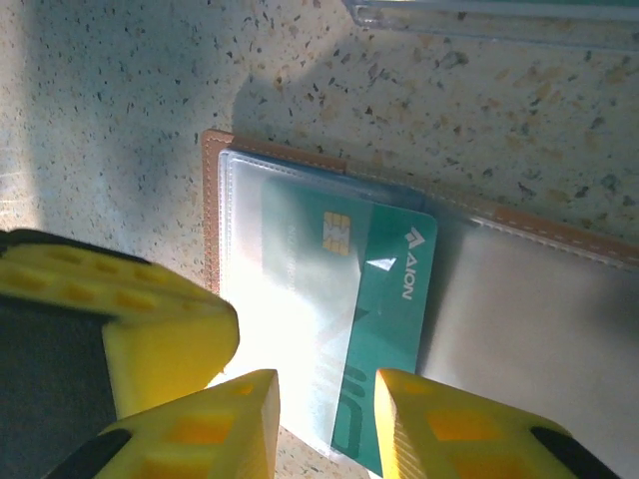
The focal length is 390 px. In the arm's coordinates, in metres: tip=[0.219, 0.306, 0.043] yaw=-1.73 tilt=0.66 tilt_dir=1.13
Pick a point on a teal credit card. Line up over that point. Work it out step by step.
Teal credit card: pixel (353, 258)
Spot straight below the gripper: (370, 350)
Offset right in the picture ~ -0.005 m
Offset up in the picture ~ 0.026 m
Picture right, in the arm's axes = (cos(yaw), sin(yaw)) = (cos(-1.73), sin(-1.73)) = (-0.159, -0.987)
Picture up, in the arm's axes = (-sin(yaw), cos(yaw)) = (0.987, -0.159)
Move = offset right * picture right + offset up * picture up = -0.005 * (-0.159, -0.987) + 0.026 * (0.987, -0.159) = (0.026, 0.001) m
Goal = tip + move = (0.219, 0.306) + (0.026, 0.001) = (0.245, 0.307) m
Length of the move = sqrt(0.026**2 + 0.001**2) = 0.026 m
Lined up already (within 0.02 m)? 0.026 >= 0.02, so no
